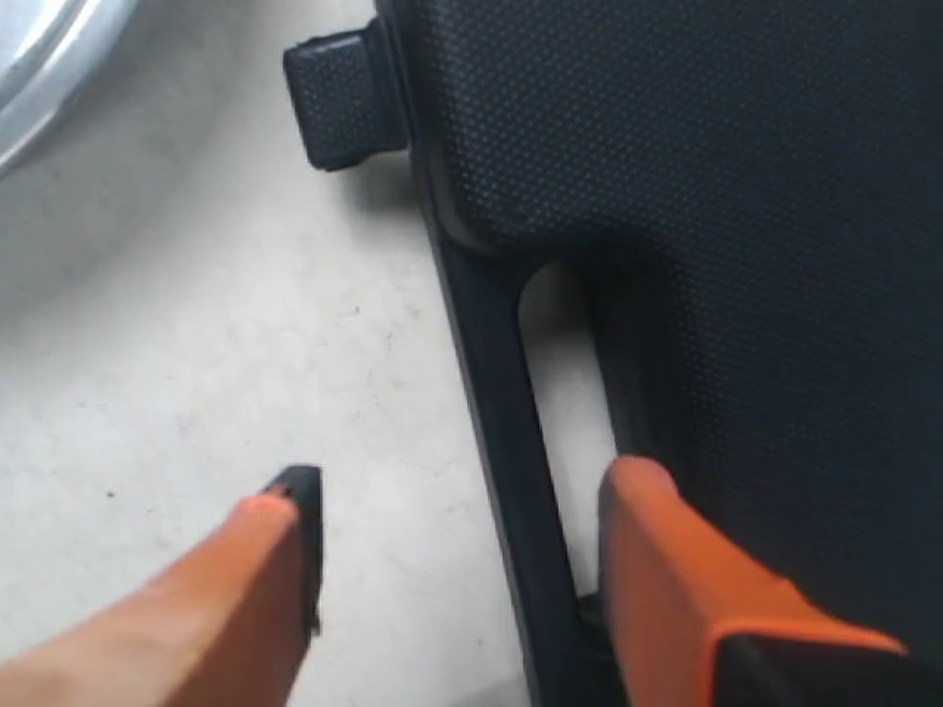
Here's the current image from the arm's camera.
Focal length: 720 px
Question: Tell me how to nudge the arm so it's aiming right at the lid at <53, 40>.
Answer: Before approaching the lid at <53, 40>, the arm must first move 3.1 inches left and 2.9 inches up.

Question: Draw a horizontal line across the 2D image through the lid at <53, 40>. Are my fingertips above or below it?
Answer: The fingertips appear below the lid at <53, 40> in the 2D image.

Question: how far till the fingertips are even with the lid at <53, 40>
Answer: Measured along the approach axis, the fingertips are short of the lid at <53, 40> by 1.9 inches.

